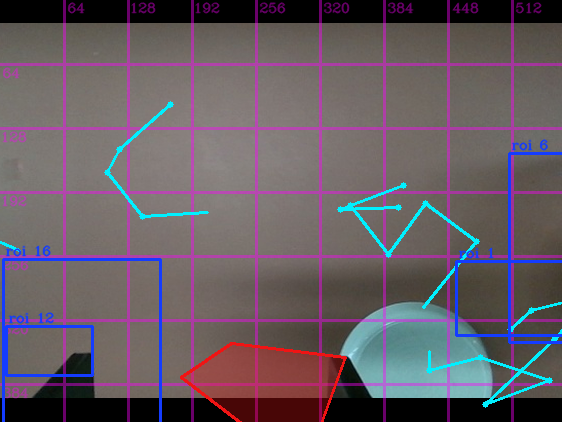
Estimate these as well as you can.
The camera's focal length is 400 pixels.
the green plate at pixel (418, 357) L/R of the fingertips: right
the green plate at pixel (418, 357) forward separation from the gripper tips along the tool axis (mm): 289
